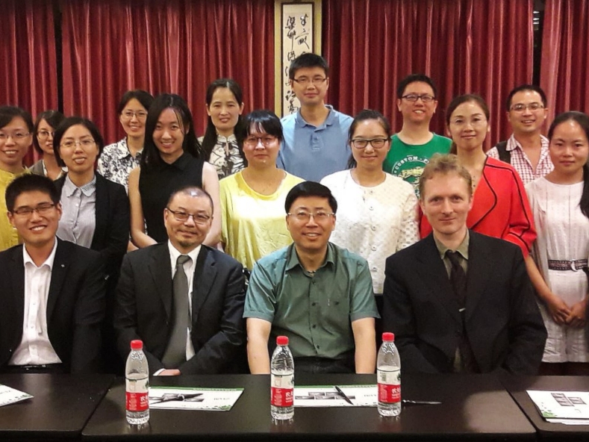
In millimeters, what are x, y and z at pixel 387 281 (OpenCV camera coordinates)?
(292, 189, 2460)

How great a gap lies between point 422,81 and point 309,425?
2036mm

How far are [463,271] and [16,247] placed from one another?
145 cm

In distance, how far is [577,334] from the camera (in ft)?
9.23

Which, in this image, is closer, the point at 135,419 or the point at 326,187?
the point at 135,419

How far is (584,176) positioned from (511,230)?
1.13 ft

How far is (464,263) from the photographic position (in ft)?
8.04

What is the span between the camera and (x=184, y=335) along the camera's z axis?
2.55 meters

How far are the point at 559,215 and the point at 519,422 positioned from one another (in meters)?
1.29

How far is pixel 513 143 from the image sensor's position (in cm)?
338

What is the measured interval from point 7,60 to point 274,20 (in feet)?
6.30

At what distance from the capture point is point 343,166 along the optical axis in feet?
11.2

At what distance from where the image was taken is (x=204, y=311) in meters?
2.53

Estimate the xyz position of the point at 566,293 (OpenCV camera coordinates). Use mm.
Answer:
(967, 257, 2822)

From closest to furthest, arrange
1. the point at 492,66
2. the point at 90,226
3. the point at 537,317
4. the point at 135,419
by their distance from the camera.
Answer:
the point at 135,419 < the point at 537,317 < the point at 90,226 < the point at 492,66

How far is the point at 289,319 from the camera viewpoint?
247 cm

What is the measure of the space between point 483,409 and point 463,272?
2.34 ft

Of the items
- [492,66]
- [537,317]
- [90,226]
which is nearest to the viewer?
[537,317]

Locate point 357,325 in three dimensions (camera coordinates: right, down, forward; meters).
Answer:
(0.20, 0.33, 2.44)

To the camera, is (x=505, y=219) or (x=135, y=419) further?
(x=505, y=219)

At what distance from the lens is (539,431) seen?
5.48ft

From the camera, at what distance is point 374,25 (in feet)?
17.7

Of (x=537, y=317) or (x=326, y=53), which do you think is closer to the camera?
(x=537, y=317)
